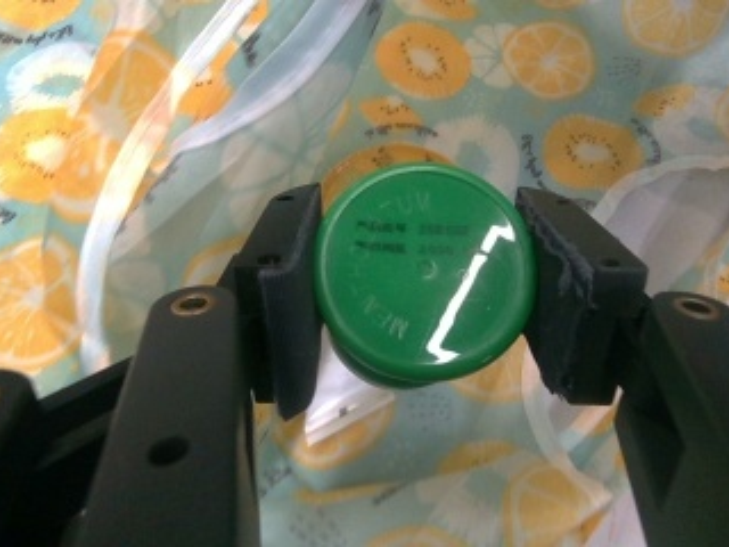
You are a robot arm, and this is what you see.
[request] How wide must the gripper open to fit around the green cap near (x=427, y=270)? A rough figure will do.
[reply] approximately 4 cm
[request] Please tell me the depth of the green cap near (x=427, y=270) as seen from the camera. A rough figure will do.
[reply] approximately 8 cm
